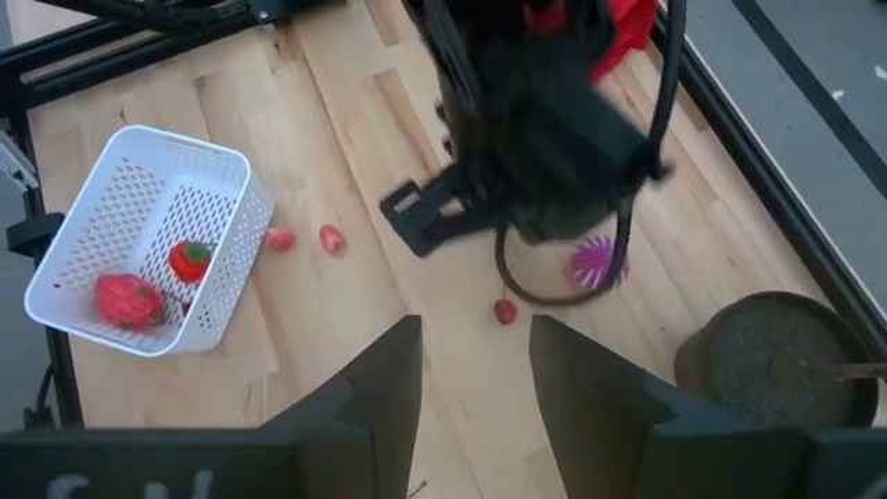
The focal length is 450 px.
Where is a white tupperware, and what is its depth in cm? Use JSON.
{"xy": [158, 158], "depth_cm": 46.3}
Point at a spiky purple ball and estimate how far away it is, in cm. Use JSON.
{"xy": [596, 257], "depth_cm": 42.2}
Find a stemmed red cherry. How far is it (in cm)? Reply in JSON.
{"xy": [506, 312], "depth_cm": 44.1}
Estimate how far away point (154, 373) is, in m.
0.447
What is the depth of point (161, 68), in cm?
54.9
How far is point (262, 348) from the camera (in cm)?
45.0
